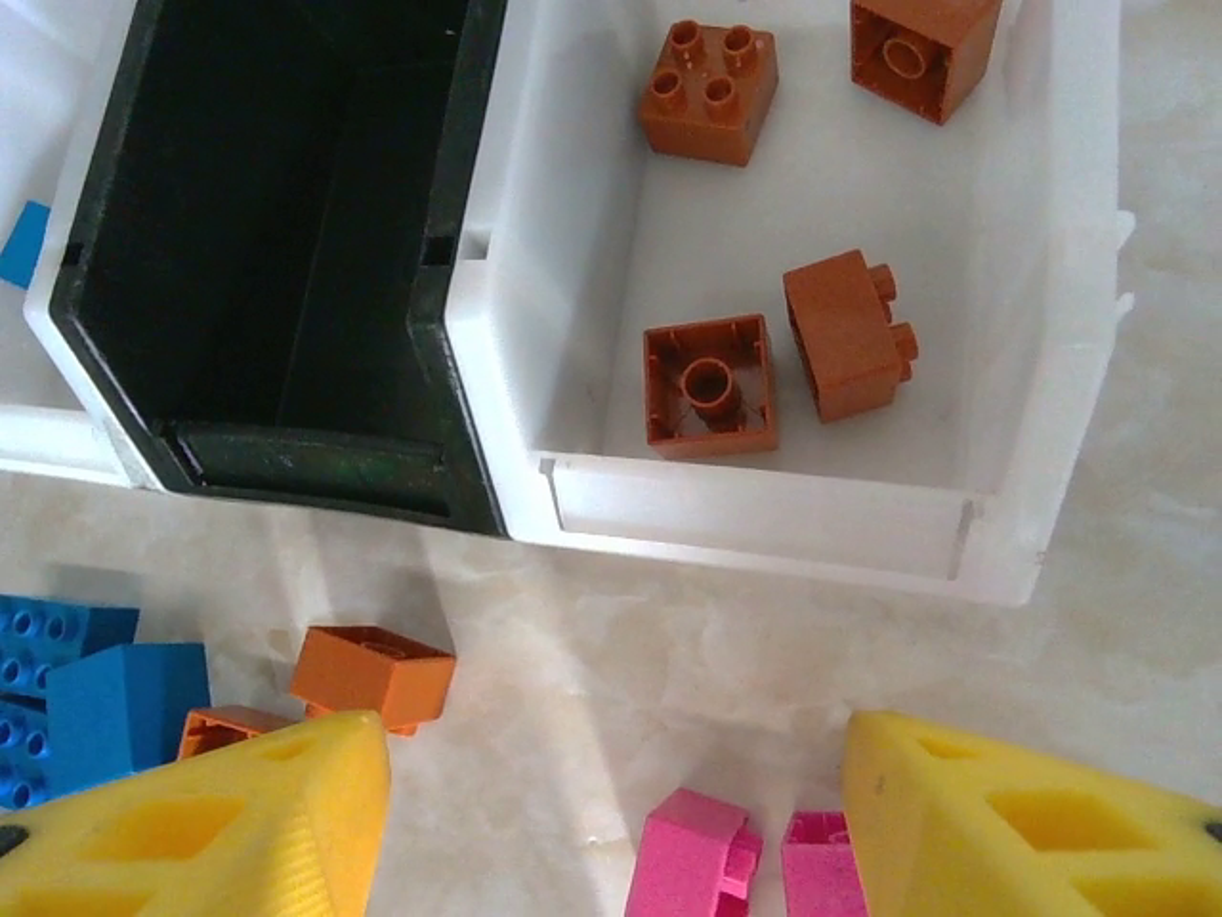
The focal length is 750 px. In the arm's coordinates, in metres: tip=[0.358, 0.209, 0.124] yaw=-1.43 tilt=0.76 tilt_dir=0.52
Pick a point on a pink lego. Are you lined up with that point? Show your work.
Pink lego: at (697, 858)
Where the gripper would land if it went straight down: (756, 700)
Error right in the picture ≈ -0.010 m
Error up in the picture ≈ -0.032 m
Picture right, in the arm's axes = (cos(yaw), sin(yaw)) = (cos(-1.43), sin(-1.43)) = (0.140, -0.990)
Picture up, in the arm's axes = (-sin(yaw), cos(yaw)) = (0.990, 0.140)
Move = error right × picture right + error up × picture up = -0.010 × (0.140, -0.990) + (-0.032) × (0.990, 0.140) = (-0.033, 0.005) m
New position = tip + move = (0.358, 0.209) + (-0.033, 0.005) = (0.325, 0.214) m
Length of the move = √((-0.033)² + 0.005²) = 0.033 m
Lined up (within 0.02 m)? 0.033 ≥ 0.02, so no
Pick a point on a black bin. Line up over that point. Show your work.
Black bin: at (252, 285)
Where the gripper would land if it went straight down: (756, 700)
Error right in the picture ≈ -0.152 m
Error up in the picture ≈ 0.131 m
Picture right, in the arm's axes = (cos(yaw), sin(yaw)) = (cos(-1.43), sin(-1.43)) = (0.140, -0.990)
Picture up, in the arm's axes = (-sin(yaw), cos(yaw)) = (0.990, 0.140)
Move = error right × picture right + error up × picture up = -0.152 × (0.140, -0.990) + 0.131 × (0.990, 0.140) = (0.108, 0.169) m
New position = tip + move = (0.358, 0.209) + (0.108, 0.169) = (0.466, 0.378) m
Length of the move = √(0.108² + 0.169²) = 0.201 m
Already lined up (within 0.02 m)? 0.201 ≥ 0.02, so no
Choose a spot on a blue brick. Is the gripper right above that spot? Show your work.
Blue brick: at (121, 702)
Where the gripper would land if it went straight down: (756, 700)
Error right in the picture ≈ -0.184 m
Error up in the picture ≈ -0.001 m
Picture right, in the arm's axes = (cos(yaw), sin(yaw)) = (cos(-1.43), sin(-1.43)) = (0.140, -0.990)
Picture up, in the arm's axes = (-sin(yaw), cos(yaw)) = (0.990, 0.140)
Move = error right × picture right + error up × picture up = -0.184 × (0.140, -0.990) + (-0.001) × (0.990, 0.140) = (-0.027, 0.182) m
New position = tip + move = (0.358, 0.209) + (-0.027, 0.182) = (0.331, 0.391) m
Length of the move = √((-0.027)² + 0.182²) = 0.184 m
Lined up (within 0.02 m)? 0.184 ≥ 0.02, so no
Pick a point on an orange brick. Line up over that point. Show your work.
Orange brick: at (711, 90)
Where the gripper would land if it went straight down: (756, 700)
Error right in the picture ≈ 0.000 m
Error up in the picture ≈ 0.167 m
Picture right, in the arm's axes = (cos(yaw), sin(yaw)) = (cos(-1.43), sin(-1.43)) = (0.140, -0.990)
Picture up, in the arm's axes = (-sin(yaw), cos(yaw)) = (0.990, 0.140)
Move = error right × picture right + error up × picture up = 0.000 × (0.140, -0.990) + 0.167 × (0.990, 0.140) = (0.165, 0.023) m
New position = tip + move = (0.358, 0.209) + (0.165, 0.023) = (0.523, 0.232) m
Length of the move = √(0.165² + 0.023²) = 0.167 m
Already lined up (within 0.02 m)? 0.167 ≥ 0.02, so no
